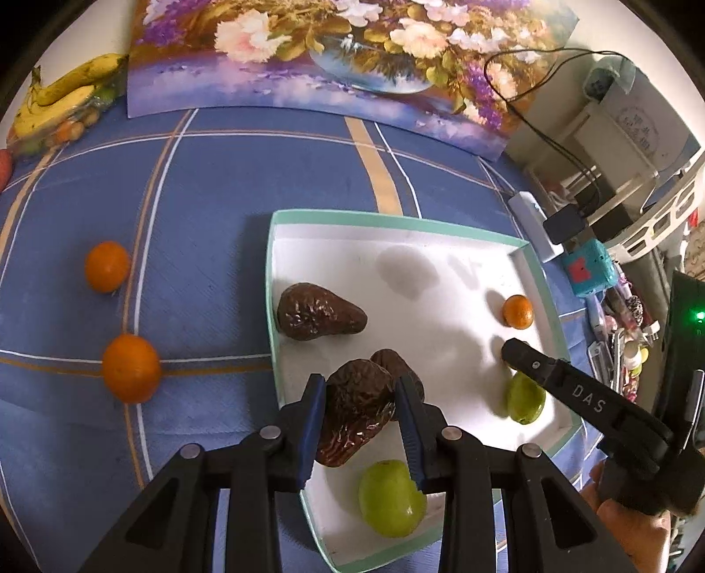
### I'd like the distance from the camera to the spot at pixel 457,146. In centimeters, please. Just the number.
36.8

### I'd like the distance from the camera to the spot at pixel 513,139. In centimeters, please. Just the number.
44.8

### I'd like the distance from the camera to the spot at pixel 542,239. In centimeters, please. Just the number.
33.3

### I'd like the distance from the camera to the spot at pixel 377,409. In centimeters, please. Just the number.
11.8

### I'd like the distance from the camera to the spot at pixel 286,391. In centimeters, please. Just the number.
15.6

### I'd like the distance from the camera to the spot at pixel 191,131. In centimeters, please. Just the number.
20.0

